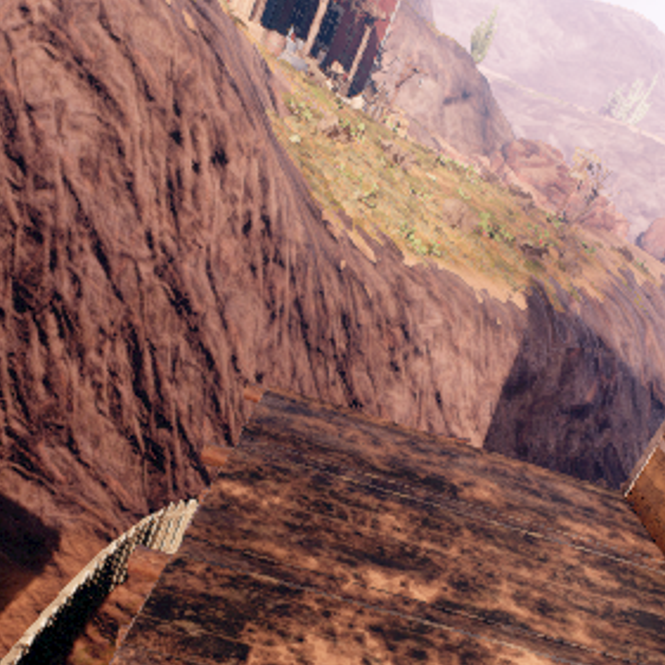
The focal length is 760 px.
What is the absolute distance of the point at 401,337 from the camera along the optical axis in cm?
1747

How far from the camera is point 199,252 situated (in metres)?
13.9

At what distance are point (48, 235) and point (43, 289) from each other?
2.88 ft

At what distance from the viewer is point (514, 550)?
6.36m

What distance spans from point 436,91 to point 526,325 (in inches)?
1451

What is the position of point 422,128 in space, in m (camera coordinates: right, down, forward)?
(5.65, -11.83, 48.38)

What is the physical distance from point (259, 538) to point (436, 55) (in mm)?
53447

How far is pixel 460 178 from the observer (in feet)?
93.9

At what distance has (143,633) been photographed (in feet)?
13.3

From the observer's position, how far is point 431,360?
58.9ft

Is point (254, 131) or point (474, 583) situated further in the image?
point (254, 131)

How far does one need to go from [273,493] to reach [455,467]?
8.35 ft

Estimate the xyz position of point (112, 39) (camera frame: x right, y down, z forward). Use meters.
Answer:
(-3.51, -4.61, 13.82)

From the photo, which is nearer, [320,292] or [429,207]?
[320,292]

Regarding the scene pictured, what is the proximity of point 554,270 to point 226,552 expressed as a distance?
22.4 m

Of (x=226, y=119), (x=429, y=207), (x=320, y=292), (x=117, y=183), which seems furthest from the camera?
(x=429, y=207)

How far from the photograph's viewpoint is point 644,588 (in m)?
6.34

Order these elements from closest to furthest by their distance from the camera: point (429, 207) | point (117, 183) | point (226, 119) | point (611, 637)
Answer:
point (611, 637), point (117, 183), point (226, 119), point (429, 207)

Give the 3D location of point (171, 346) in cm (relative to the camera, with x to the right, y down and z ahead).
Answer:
(-267, 33, 1324)

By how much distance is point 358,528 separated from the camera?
593 cm

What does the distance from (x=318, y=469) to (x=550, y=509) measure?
2.53 metres

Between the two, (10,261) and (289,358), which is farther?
(289,358)

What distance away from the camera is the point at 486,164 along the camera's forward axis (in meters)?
53.5
